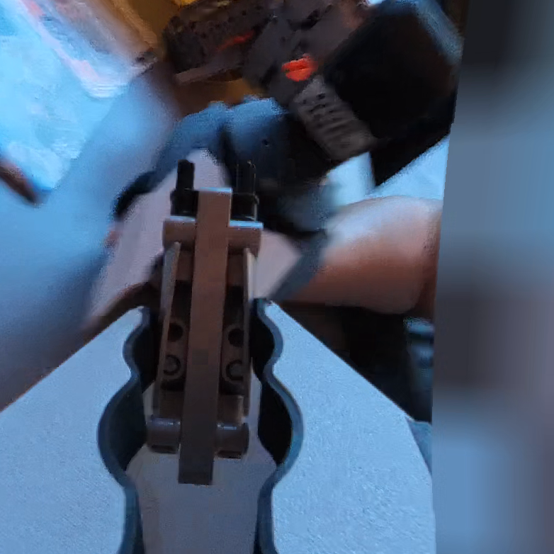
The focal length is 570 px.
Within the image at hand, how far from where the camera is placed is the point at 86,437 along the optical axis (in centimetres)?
8.5

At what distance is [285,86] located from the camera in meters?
0.474

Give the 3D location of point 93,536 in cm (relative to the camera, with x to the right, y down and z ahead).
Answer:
(-2.5, 3.4, 6.8)

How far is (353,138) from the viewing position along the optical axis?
0.292 m

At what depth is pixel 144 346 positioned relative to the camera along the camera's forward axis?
0.119m

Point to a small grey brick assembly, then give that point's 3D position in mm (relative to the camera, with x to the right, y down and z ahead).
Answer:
(202,344), at (-18, 16, 130)

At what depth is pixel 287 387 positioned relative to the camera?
0.102 m

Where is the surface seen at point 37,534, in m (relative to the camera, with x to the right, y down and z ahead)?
(-0.032, 0.034, 0.068)

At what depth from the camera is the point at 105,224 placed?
1.115 ft

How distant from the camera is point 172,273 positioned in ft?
0.443

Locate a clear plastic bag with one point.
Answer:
[0, 27]

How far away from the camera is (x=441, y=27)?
24.9 cm
